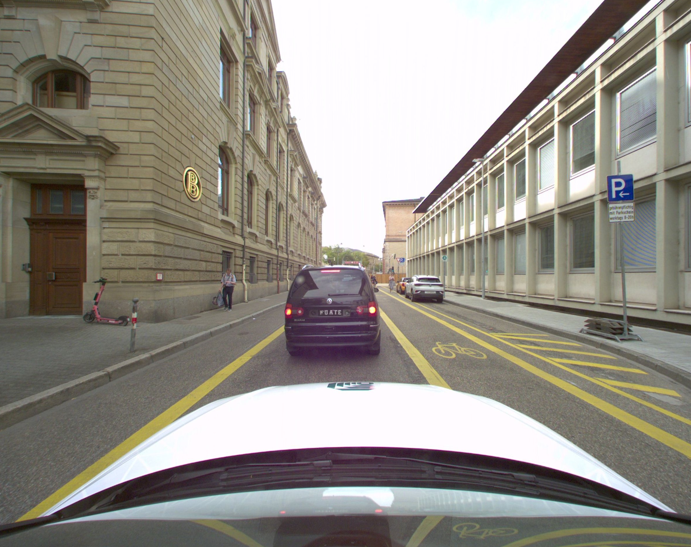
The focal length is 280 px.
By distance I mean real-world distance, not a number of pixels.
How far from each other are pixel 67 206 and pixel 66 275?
2.09 m

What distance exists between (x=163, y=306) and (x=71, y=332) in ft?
7.29

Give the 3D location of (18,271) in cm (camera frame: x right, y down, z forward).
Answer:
(-950, -4, 826)

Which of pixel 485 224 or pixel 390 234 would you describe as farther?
pixel 390 234

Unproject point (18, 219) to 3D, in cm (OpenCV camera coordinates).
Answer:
(-948, -153, 824)

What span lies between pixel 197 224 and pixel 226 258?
3.45m

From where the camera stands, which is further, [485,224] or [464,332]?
[485,224]

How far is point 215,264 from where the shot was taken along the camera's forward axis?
39.7 feet

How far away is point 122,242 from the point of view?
8.27m

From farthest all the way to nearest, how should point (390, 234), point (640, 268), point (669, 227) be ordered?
point (390, 234) > point (640, 268) > point (669, 227)

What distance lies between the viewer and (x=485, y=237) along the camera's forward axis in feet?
60.5

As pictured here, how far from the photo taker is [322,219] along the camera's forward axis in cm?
5445

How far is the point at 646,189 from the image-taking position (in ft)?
27.3

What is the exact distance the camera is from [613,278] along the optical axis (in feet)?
30.8

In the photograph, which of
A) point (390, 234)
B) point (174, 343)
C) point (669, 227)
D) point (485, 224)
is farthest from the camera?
point (390, 234)

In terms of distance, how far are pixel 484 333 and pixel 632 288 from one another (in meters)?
5.32

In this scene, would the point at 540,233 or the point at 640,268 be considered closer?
the point at 640,268

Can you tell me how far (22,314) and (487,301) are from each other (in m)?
18.9

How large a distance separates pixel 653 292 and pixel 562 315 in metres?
2.43

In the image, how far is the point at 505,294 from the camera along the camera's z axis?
613 inches

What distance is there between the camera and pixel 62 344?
18.6 ft

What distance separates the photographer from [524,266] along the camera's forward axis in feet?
47.3

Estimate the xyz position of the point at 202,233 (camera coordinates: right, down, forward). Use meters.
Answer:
(-5.60, -1.52, 11.10)
